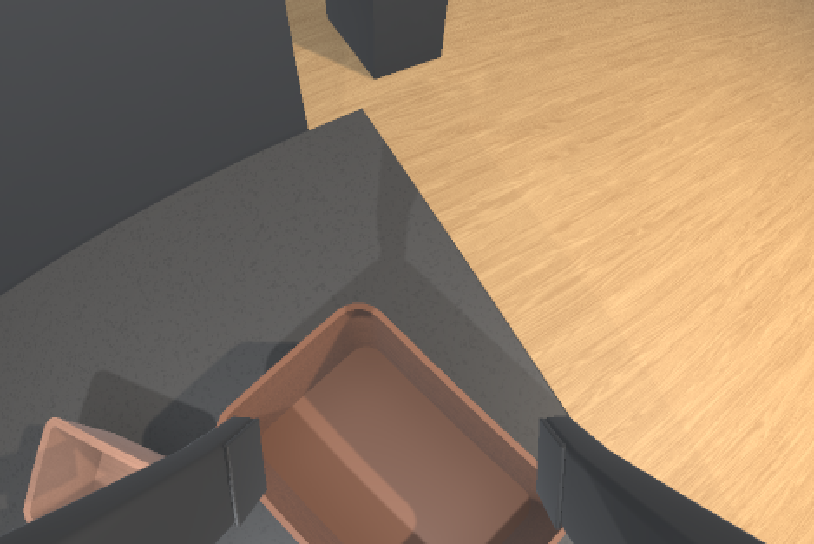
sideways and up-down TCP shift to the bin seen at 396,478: 0.013 m to the left and 0.087 m down
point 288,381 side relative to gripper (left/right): left
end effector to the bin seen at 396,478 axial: 0.176 m
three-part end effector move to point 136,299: 0.234 m to the left, 0.031 m up and 0.218 m forward
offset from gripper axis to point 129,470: 0.215 m to the left and 0.093 m down
